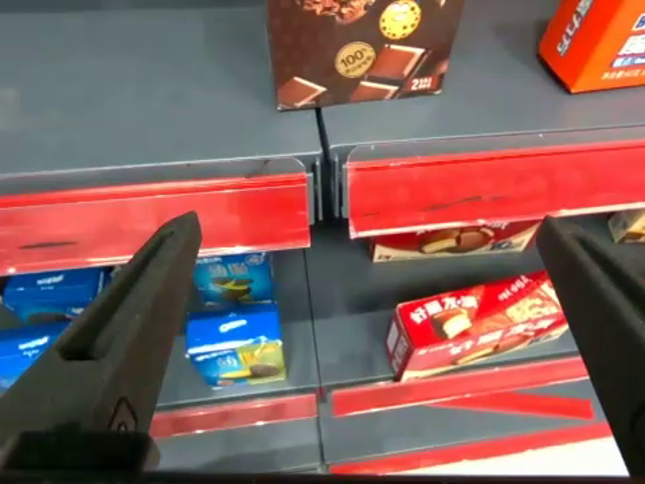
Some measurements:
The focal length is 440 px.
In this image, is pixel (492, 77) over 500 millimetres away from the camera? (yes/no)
no
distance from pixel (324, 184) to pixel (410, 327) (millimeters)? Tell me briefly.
From pixel (324, 184) to pixel (410, 327) it is 319 millimetres.
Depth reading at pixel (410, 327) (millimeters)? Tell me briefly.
The scene depth at pixel (410, 327) is 497 millimetres.
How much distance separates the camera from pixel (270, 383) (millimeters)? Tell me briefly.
The camera sees pixel (270, 383) at a depth of 568 millimetres.
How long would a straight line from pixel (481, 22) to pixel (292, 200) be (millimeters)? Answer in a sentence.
Taking depth into account, pixel (481, 22) and pixel (292, 200) are 182 millimetres apart.
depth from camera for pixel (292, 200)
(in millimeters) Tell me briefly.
The camera is separated from pixel (292, 200) by 214 millimetres.
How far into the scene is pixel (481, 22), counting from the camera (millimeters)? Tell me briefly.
Pixel (481, 22) lies at roughly 279 millimetres from the camera.
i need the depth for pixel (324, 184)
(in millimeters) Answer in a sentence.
Seen from the camera, pixel (324, 184) lies at a depth of 221 millimetres.
